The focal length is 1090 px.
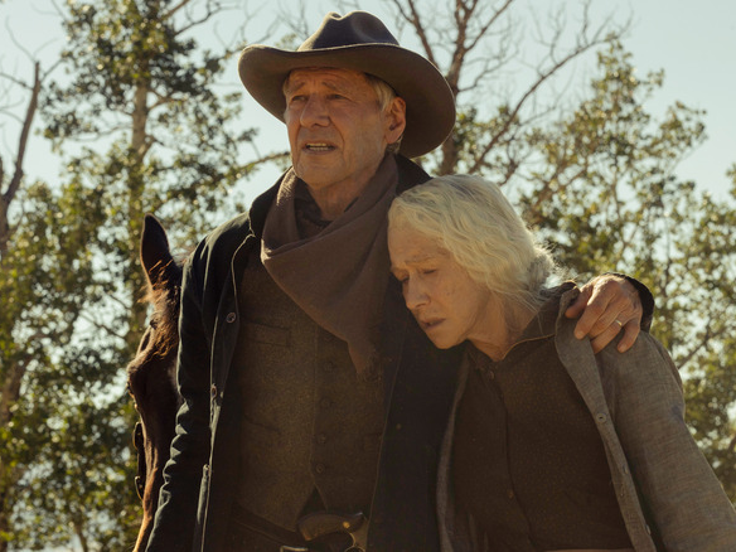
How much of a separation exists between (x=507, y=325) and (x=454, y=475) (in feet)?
1.26

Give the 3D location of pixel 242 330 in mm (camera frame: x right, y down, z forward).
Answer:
(-330, 144, 2863)

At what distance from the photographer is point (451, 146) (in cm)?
1007

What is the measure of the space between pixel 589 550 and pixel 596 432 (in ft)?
0.83

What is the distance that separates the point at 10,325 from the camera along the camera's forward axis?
8364 millimetres

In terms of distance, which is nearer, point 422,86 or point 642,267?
point 422,86

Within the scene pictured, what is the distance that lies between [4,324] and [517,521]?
6.65m

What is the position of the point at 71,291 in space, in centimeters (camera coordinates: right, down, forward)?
(-232, 12, 850)

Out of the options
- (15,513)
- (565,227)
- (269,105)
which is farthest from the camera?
(565,227)

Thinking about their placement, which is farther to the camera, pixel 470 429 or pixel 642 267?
pixel 642 267

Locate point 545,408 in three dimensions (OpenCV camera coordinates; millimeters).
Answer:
(399, 300, 2445)

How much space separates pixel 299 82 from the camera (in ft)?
9.51

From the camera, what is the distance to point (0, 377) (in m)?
8.19

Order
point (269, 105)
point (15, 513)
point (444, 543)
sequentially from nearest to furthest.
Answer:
point (444, 543) → point (269, 105) → point (15, 513)

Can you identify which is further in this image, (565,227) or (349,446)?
(565,227)

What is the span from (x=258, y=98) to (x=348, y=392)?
0.95 metres

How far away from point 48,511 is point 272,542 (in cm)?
600

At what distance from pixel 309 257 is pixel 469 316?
0.44m

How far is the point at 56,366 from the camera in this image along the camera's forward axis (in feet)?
27.3

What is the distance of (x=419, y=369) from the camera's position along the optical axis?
2669 mm

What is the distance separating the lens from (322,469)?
272cm

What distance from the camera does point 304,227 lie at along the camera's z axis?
2.91 metres

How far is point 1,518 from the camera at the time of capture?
8.32 m
